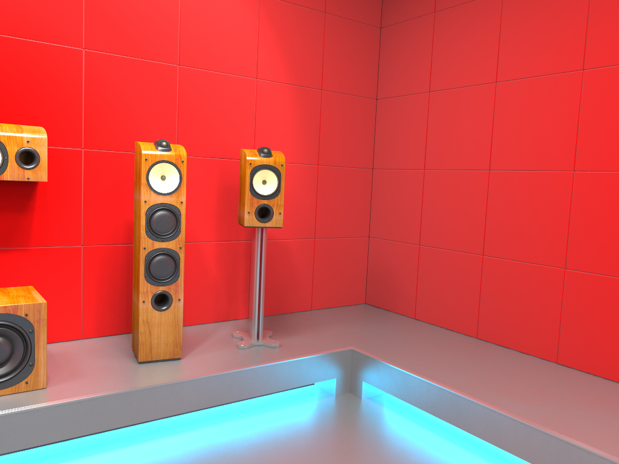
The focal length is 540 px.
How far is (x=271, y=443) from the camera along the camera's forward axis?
7.63 ft

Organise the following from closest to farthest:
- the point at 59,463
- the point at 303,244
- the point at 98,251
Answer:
the point at 59,463, the point at 98,251, the point at 303,244

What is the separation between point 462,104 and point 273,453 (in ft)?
7.40

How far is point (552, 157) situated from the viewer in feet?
9.18

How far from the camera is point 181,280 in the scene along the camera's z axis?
2.55 metres

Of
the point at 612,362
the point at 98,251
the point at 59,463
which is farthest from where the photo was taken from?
the point at 98,251

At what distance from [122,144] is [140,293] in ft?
2.86

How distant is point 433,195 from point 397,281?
67 centimetres

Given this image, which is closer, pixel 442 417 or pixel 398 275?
pixel 442 417

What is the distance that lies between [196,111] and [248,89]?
379 millimetres

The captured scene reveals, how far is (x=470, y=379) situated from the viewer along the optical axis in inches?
98.9

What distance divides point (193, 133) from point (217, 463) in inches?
70.3

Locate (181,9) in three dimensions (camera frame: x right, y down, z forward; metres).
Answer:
(-0.71, -1.23, 2.97)

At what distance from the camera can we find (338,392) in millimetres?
2876

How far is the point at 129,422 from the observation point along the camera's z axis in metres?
2.22

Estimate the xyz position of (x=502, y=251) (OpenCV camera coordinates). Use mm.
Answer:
(1096, 112, 3051)

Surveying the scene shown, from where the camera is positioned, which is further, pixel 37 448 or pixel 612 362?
pixel 612 362

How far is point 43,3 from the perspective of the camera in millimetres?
2574

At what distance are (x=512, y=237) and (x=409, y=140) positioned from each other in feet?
3.31

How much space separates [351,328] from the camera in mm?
3304

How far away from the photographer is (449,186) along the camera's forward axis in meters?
3.35

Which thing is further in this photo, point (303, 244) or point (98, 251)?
point (303, 244)

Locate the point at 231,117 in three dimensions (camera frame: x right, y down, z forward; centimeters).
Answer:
(-47, -69, 321)
